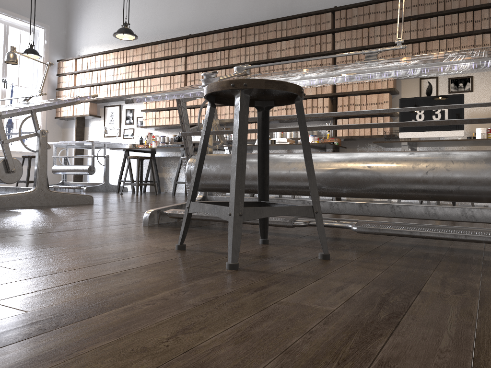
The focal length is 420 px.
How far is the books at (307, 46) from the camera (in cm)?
561.6
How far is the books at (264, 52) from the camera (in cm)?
592.5
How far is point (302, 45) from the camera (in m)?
5.622
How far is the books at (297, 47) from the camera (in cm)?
569.0
